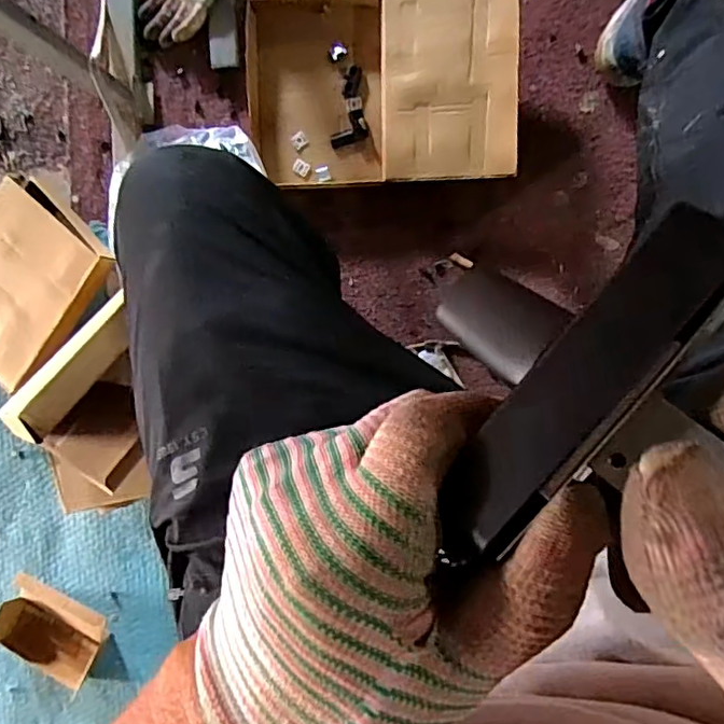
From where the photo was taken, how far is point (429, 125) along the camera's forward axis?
812 millimetres

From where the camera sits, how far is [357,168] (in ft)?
2.82

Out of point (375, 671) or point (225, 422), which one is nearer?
point (375, 671)

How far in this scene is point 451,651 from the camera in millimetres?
156

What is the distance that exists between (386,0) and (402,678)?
0.87 metres

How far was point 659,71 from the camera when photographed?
2.159 ft

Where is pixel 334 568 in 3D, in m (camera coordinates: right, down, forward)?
(-0.007, 0.050, 0.145)

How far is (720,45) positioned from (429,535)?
680 millimetres

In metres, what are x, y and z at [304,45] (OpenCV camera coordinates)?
(-0.082, -0.450, 0.847)

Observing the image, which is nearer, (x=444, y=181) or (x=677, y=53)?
(x=677, y=53)

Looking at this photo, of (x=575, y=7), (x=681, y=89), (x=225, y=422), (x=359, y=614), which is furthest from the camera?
(x=575, y=7)

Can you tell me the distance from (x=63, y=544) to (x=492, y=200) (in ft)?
2.80

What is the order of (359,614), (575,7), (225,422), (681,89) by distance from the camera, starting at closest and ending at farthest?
(359,614) < (225,422) < (681,89) < (575,7)

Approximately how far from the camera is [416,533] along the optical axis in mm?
146

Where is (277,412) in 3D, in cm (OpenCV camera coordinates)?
(-5.2, 3.1, 36.9)

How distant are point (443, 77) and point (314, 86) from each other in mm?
187

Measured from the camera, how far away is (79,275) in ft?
2.69

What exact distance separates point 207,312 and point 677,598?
1.029 feet

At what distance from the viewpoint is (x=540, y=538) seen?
13.9cm

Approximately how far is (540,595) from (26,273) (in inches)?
34.36

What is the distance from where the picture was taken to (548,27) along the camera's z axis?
833mm

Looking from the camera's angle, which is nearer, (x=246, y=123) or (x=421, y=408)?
(x=421, y=408)

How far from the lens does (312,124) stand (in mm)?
860
